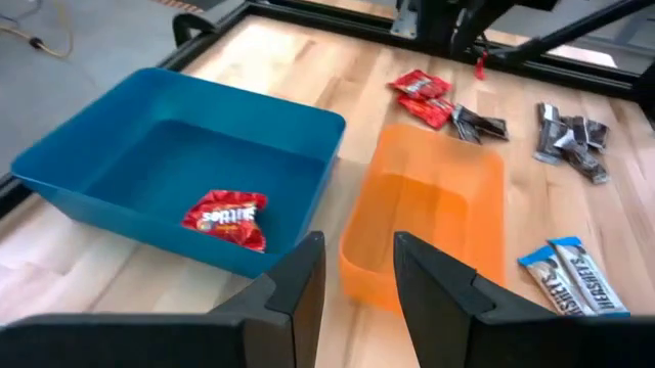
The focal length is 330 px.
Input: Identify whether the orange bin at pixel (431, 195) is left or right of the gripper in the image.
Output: Right.
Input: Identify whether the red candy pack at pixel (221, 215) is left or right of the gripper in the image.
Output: Left.
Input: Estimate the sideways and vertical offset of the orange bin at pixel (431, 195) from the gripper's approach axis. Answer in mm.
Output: Right by 105 millimeters / down by 84 millimeters.
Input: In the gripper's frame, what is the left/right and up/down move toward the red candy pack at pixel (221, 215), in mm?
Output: Left by 116 millimeters / down by 79 millimeters.
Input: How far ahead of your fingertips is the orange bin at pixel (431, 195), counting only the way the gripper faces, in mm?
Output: Approx. 260 millimeters.
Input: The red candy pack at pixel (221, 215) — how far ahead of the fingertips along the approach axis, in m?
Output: Approx. 0.194 meters.
